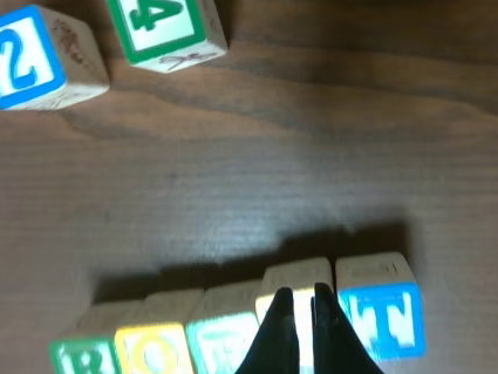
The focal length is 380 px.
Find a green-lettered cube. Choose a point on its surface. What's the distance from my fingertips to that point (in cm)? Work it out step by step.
Where the fingertips would meet: at (293, 321), depth ≈ 9.5 cm
Green-lettered cube: at (161, 1), depth ≈ 12.8 cm
Forward = object depth − fingertip depth = 12.8 − 9.5 = 3.3 cm
Right of the fingertips ≈ -4.5 cm
Down from the fingertips ≈ -9.6 cm
Straight-line distance = √(forward² + right² + down²) = √(3.3² + (-4.5)² + (-9.6)²) = 11.1 cm
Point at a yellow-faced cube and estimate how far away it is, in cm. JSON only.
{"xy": [150, 337], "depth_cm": 15.2}
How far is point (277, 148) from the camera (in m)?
0.165
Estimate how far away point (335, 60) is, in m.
0.157
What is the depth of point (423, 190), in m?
0.163
